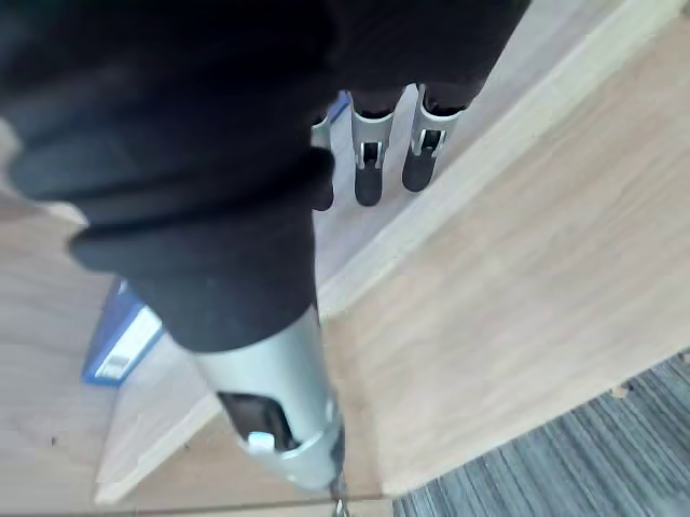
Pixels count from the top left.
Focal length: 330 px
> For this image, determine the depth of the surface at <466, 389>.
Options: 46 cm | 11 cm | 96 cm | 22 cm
46 cm
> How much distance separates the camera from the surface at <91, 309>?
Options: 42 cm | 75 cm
42 cm
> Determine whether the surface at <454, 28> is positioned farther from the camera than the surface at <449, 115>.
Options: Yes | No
No
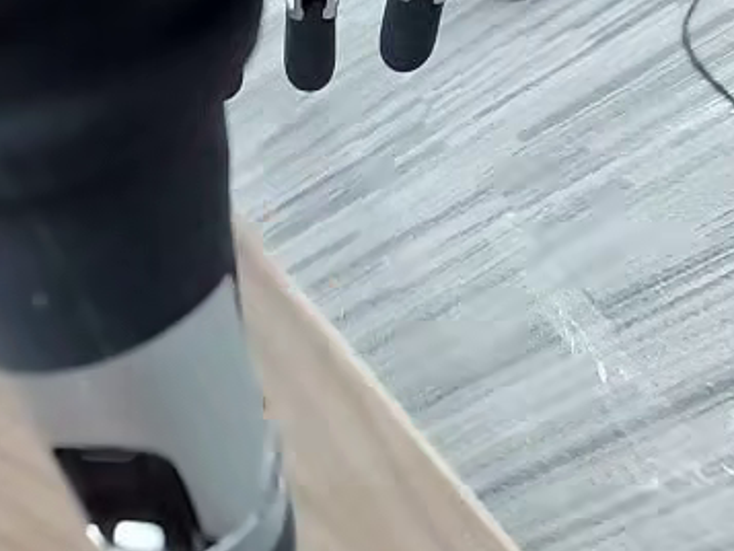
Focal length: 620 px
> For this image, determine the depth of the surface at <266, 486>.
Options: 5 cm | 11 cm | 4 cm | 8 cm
8 cm
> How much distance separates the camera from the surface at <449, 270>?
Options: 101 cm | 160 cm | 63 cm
101 cm
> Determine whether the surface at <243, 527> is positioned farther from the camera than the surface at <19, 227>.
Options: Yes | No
Yes
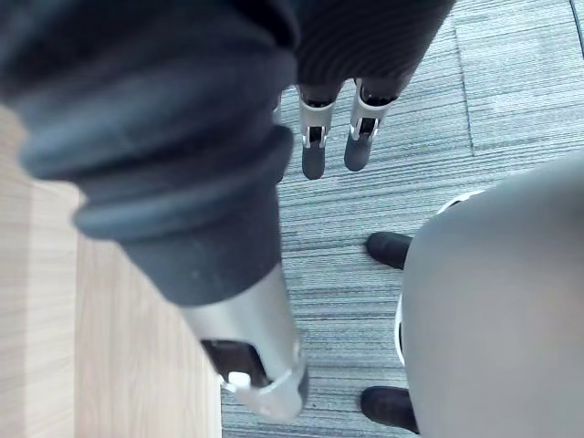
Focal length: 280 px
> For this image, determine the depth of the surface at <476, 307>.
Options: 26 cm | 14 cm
14 cm
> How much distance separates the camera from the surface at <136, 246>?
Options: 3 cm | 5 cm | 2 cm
5 cm
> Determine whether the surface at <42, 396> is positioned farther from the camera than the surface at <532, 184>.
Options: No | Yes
Yes
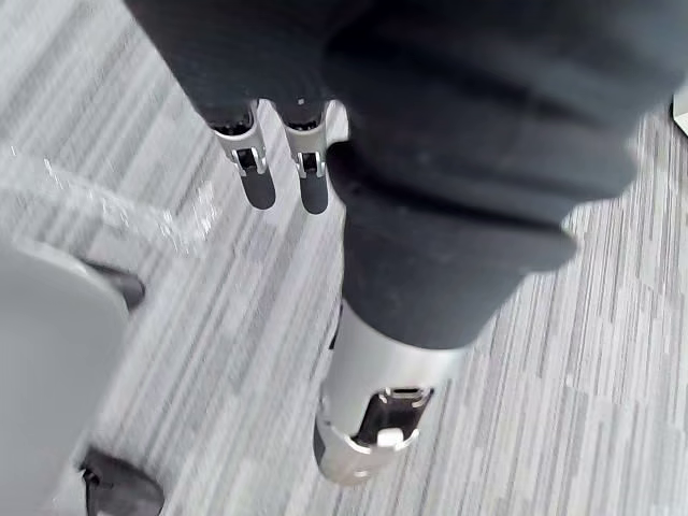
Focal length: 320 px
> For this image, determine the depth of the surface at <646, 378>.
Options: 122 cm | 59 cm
122 cm
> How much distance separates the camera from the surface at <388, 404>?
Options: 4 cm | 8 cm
8 cm
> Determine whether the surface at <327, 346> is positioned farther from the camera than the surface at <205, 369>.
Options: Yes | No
Yes
